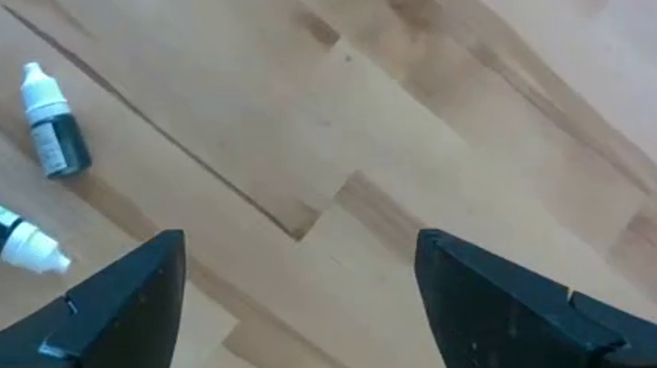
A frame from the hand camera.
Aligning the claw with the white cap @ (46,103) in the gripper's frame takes 10.0 centimetres to the left and 0.9 centimetres up.
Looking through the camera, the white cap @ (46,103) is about 20.7 centimetres away.
